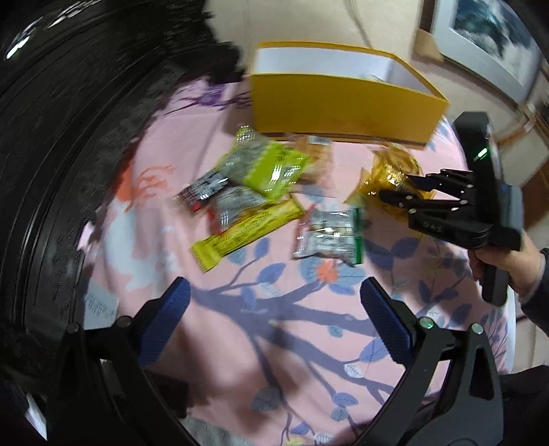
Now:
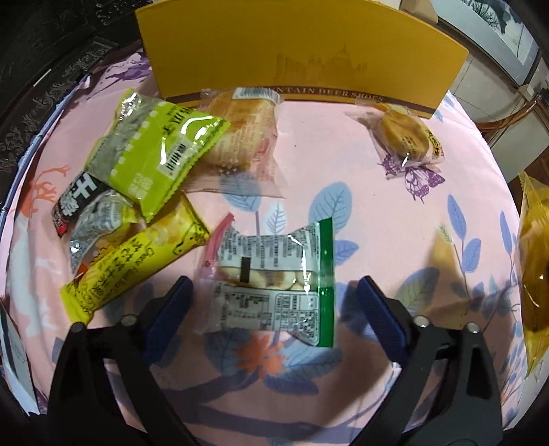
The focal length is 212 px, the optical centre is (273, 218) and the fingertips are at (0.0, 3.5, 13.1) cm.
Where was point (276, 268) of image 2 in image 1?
[337, 226]
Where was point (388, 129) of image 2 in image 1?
[389, 159]
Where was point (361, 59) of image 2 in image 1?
[377, 119]
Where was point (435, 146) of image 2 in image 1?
[417, 169]
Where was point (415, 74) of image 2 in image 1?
[409, 123]
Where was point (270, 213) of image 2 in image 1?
[330, 204]
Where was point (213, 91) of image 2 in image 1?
[293, 134]
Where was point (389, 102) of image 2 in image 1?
[392, 141]
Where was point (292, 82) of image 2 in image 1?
[336, 131]
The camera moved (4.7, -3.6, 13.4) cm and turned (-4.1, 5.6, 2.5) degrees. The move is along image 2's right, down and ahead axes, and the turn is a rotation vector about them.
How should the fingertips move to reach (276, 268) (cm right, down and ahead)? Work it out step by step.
Match in image 1: (337, 226)
Lens distortion: small
Corrected for the turn = (337, 226) rotated by (4.1, -5.6, -2.5) degrees = (315, 209)
Shift in y = 209 - 268 = -59 px
Pixels from centre = 209 - 218 = -9 px
Depth = (focal length * move down - pixels from centre * move ahead) / shift = (212 * (-3.6) - (-9) * 13.4) / (-59) = (-763.2 - (-120.6)) / (-59) = -642.6 / (-59) = 10.9 cm
Right of the camera = (x - centre x) * depth / focal length = (276 - 273) * 10.9 / 212 = 0.2 cm
Down from the camera = (y - centre y) * depth / focal length = (268 - 218) * 10.9 / 212 = 2.6 cm
From the fingertips = (right, down, depth) - fingertips = (0.2, 2.6, 10.9) - (0.0, 3.5, 13.1) = (0.2, -0.9, -2.2) cm
Is that point where the fingertips would close? maybe
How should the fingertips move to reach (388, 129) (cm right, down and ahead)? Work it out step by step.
Match in image 1: (389, 159)
Lens distortion: too large to triangulate
Depth ≈ 14.9 cm
Right of the camera ≈ 9.8 cm
Down from the camera ≈ -7.6 cm
From the fingertips = (right, down, depth) - fingertips = (9.8, -7.6, 14.9) - (0.0, 3.5, 13.1) = (9.8, -11.1, 1.8) cm
Is that point where the fingertips would close? no
